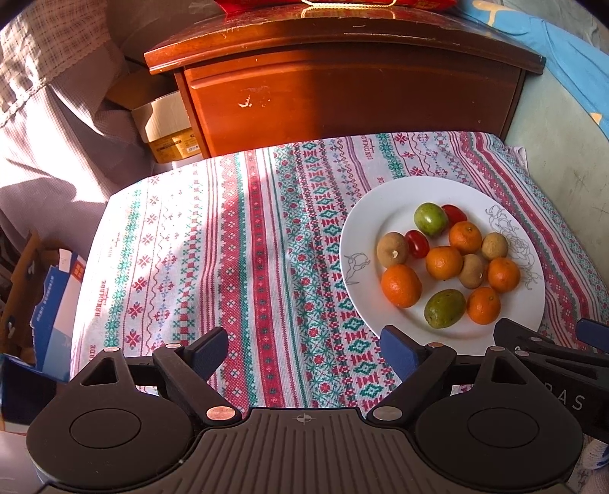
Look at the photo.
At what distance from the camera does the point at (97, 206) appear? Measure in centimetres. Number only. 40.8
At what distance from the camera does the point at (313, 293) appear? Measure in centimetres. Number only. 23.1
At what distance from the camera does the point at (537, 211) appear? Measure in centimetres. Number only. 25.6
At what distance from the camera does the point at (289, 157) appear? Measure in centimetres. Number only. 31.5
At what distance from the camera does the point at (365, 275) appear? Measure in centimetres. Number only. 22.4
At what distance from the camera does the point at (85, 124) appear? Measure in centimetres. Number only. 30.9
